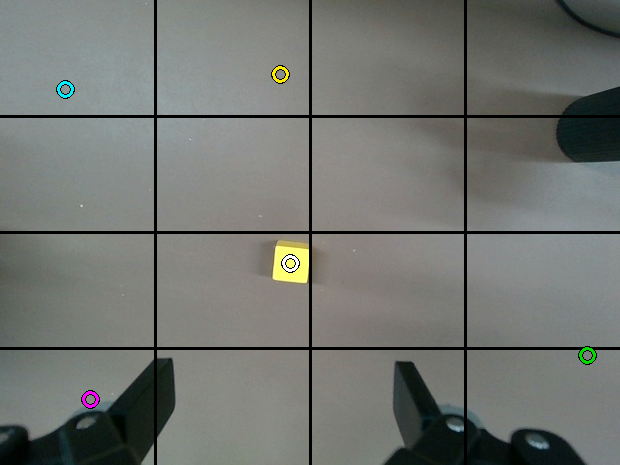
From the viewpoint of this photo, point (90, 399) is 61 centimeters away.
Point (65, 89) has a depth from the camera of 53 centimeters.
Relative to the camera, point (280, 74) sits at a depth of 54 centimeters.
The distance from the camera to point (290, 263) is 53 centimeters.
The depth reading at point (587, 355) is 61 centimeters.
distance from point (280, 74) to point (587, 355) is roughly 66 centimeters
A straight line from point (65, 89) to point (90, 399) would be 49 centimeters long.
